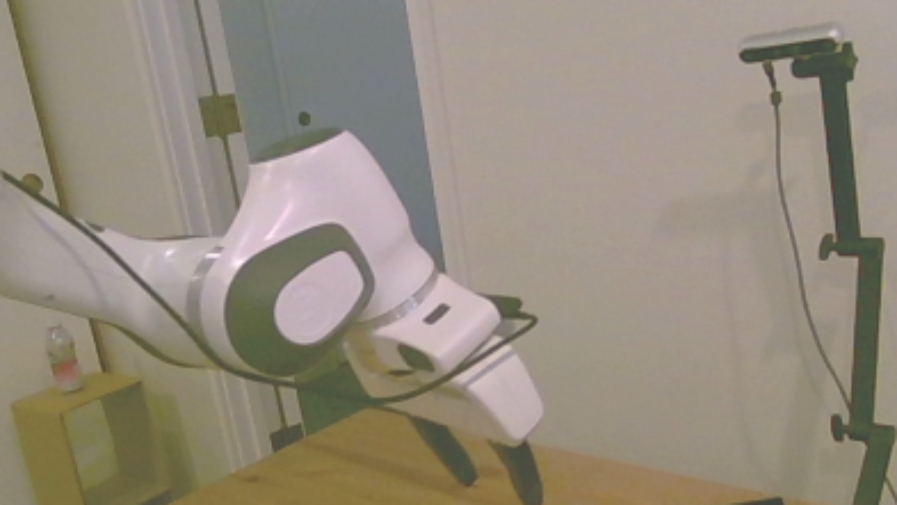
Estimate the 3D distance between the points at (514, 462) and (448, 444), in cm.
9.8
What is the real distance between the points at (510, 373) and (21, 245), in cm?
32.5
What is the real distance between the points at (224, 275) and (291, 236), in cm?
4.8
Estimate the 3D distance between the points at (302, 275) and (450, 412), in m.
0.185
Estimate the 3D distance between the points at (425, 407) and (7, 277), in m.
0.314
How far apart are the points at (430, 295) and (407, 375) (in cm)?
6.9
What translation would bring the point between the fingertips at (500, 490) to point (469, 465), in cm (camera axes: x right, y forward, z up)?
-2.9, 2.6, 1.7
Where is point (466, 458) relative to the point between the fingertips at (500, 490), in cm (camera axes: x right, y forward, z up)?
-3.1, 2.3, 2.4
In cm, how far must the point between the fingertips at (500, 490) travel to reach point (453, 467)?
4.8
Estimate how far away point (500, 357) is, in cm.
64.4
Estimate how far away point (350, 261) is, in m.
0.593
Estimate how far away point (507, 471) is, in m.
0.714
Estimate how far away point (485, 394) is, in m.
0.632
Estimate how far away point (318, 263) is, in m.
0.573
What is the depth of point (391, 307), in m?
0.642
